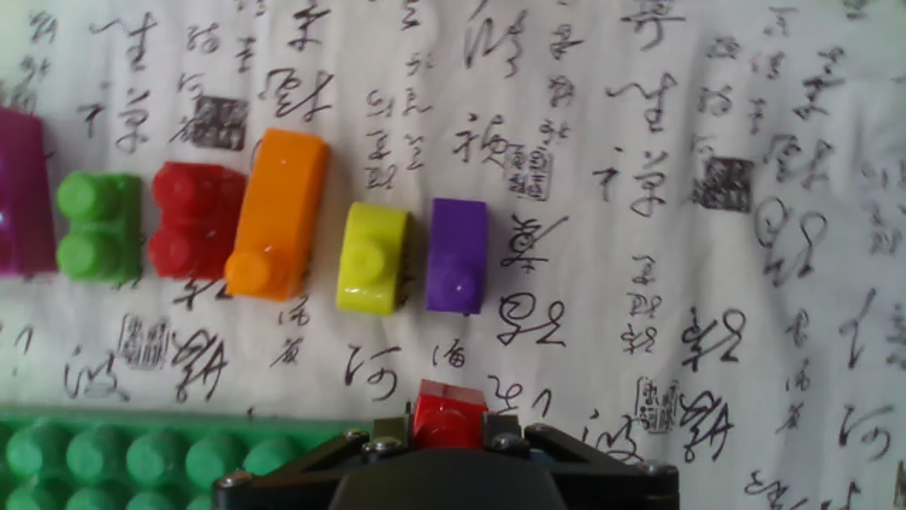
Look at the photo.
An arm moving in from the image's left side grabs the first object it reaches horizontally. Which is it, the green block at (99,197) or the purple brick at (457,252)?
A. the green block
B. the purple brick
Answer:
A
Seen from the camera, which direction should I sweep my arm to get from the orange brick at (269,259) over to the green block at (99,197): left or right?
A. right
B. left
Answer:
B
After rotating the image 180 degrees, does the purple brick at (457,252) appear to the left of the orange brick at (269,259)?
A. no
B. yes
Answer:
B
